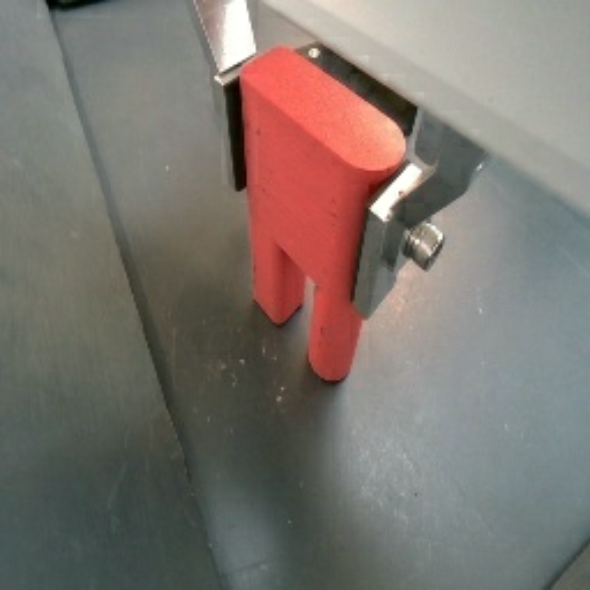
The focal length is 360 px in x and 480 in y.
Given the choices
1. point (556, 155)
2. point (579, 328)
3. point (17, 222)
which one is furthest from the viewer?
point (579, 328)

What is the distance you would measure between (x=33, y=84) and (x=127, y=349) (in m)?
0.183

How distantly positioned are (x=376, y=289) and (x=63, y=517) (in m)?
0.116

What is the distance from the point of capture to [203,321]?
201 millimetres

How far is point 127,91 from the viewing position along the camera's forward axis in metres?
0.303

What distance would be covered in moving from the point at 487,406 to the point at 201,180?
206mm

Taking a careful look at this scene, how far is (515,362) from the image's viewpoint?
193 millimetres

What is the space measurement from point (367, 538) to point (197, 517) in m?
0.072

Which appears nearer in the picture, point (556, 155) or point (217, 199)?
point (556, 155)

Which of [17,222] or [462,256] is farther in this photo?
[462,256]

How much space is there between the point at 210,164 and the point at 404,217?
0.615ft

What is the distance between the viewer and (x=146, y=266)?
0.716ft

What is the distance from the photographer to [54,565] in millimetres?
105

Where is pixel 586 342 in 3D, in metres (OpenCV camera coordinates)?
(0.167, 0.020, 0.199)

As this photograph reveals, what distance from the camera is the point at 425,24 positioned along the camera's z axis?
0.069 meters

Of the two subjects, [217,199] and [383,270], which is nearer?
[383,270]

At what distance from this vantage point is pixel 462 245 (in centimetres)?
23.1

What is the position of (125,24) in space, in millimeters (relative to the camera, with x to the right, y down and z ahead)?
(-163, -204, 357)

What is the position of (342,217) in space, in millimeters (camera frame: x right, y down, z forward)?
(18, -19, 117)

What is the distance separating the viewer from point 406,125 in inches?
10.92

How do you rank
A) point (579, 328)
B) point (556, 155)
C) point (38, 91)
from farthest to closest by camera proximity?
point (38, 91) → point (579, 328) → point (556, 155)

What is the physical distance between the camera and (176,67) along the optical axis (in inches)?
12.66

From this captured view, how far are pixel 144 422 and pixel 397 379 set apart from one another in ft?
0.406
